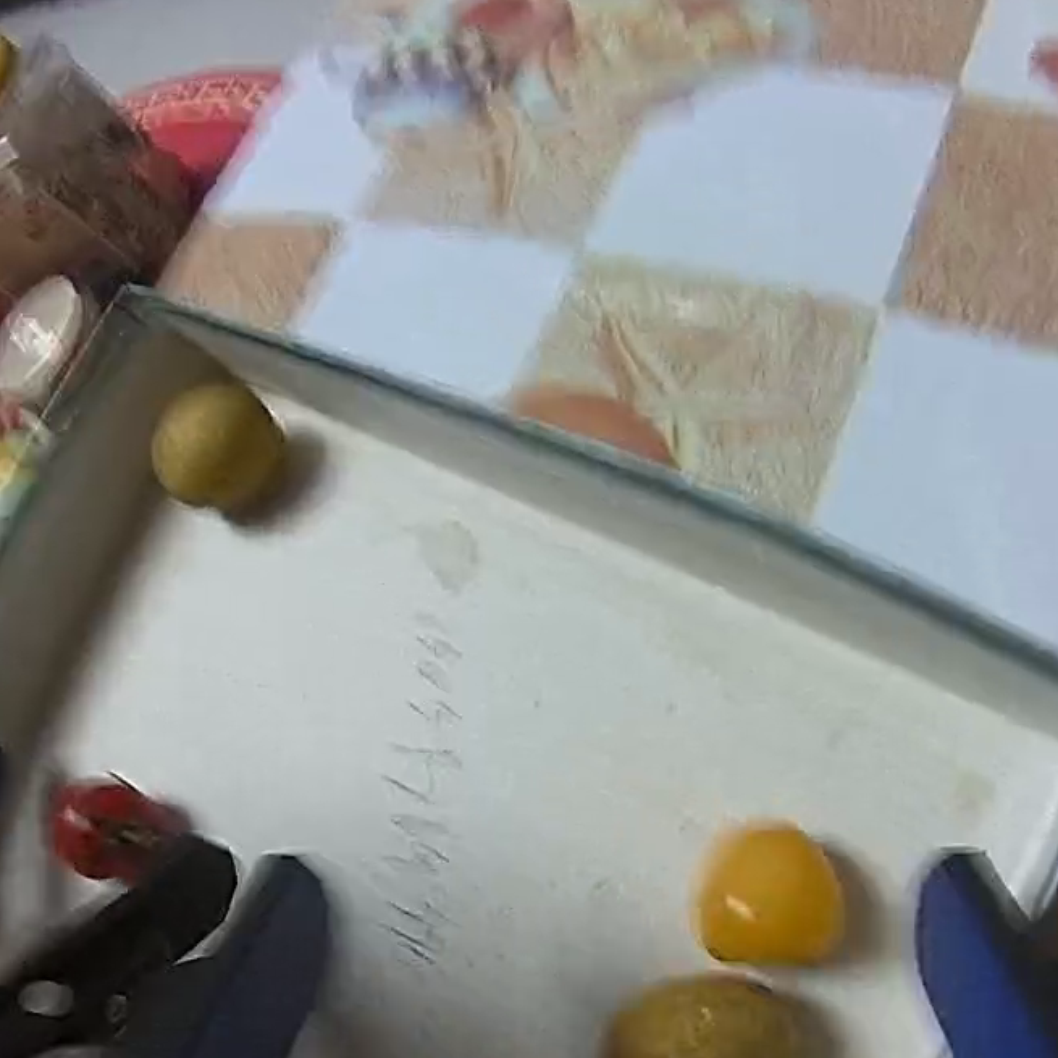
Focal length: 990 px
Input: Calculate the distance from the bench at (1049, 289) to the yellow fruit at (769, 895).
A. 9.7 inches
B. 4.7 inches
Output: B
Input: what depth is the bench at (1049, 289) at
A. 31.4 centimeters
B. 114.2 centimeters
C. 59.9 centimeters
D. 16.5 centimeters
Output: D
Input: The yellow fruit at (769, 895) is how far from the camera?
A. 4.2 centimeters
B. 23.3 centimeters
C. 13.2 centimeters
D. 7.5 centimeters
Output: C
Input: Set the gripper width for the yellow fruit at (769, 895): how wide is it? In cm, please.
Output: 2.1 centimeters
